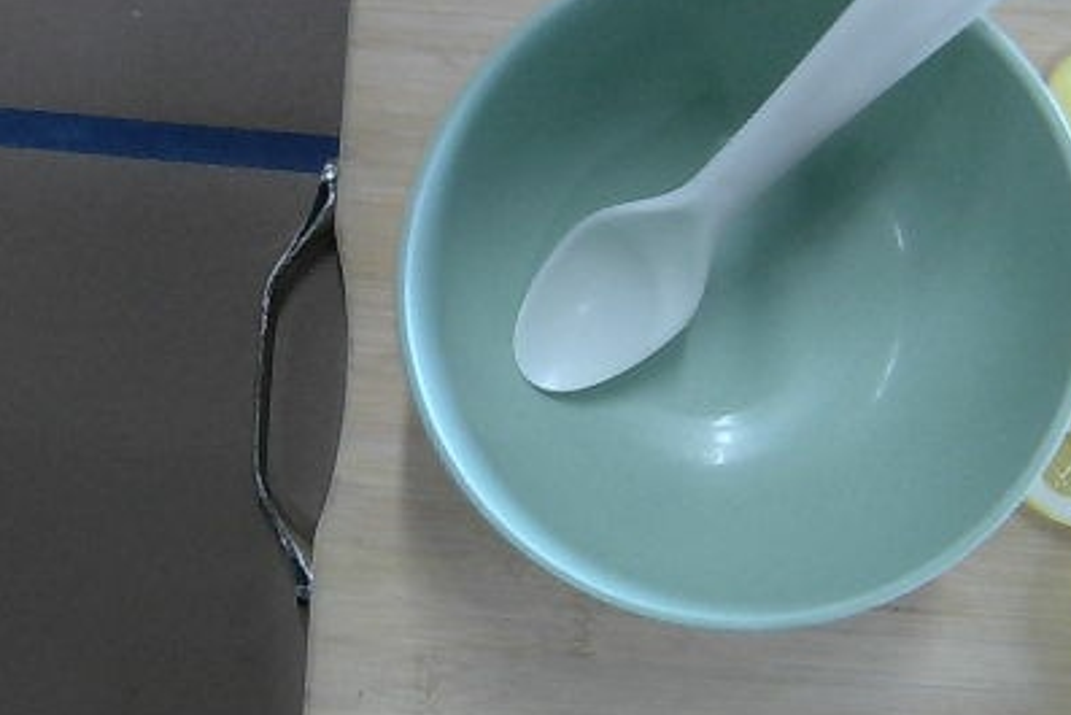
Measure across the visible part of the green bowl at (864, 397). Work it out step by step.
True span ≈ 13.6 cm
Opposite edges: (455, 109), (1044, 463)
Apparent span = √((1044 − 455)² + (463 − 109)²) = 687 px
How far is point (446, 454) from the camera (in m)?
0.253
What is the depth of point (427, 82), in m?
0.315
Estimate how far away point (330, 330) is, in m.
0.335
